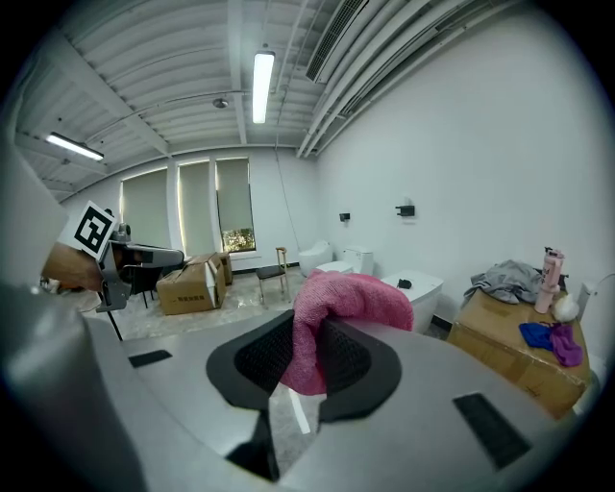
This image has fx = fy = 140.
Seen from the camera, the spot at (324, 147) lies at a depth of 2.60 metres.
The distance separating the spot at (251, 154) and the spot at (324, 147) is roughly 1.58 metres.
Comparing the spot at (201, 180) with the spot at (358, 214), the object at greater depth is the spot at (201, 180).
Taking depth into account, the spot at (212, 169) and the spot at (201, 180) are 0.35 metres apart.
The distance between the lens and the spot at (251, 154) is 2.77 metres.
In the comparison between the spot at (212, 169) and the spot at (421, 278), the closer to the camera is the spot at (421, 278).
